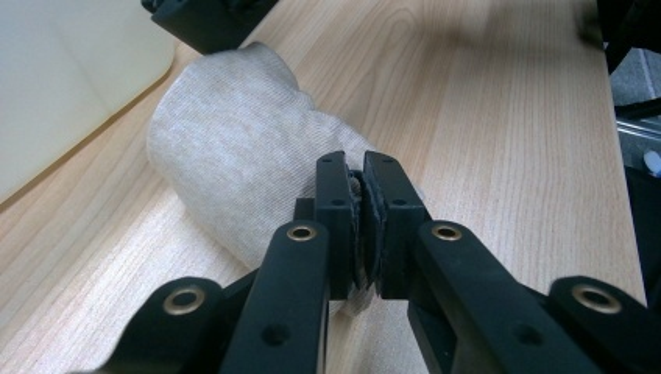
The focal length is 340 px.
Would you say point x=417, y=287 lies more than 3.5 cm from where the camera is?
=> Yes
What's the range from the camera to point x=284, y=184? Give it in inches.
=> 3.7
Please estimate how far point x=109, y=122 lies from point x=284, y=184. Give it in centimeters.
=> 10.9
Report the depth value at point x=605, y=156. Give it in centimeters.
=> 15.1
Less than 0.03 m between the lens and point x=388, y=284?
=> No
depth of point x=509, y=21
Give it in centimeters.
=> 21.0
